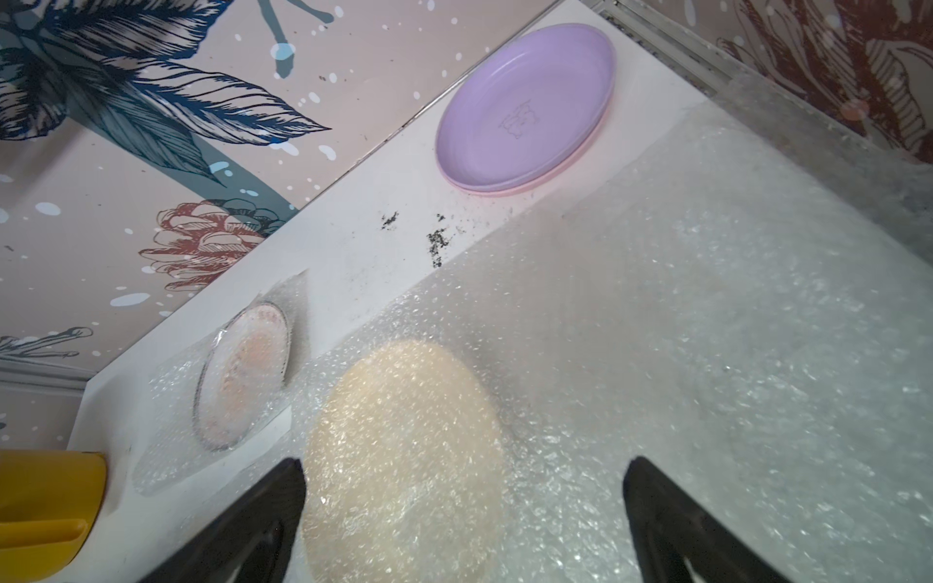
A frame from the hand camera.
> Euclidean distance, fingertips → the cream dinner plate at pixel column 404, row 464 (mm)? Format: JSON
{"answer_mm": 224}
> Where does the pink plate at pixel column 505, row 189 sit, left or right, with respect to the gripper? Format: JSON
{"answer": "right"}
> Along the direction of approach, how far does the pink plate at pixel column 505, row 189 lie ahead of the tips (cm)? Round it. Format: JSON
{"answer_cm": 27}
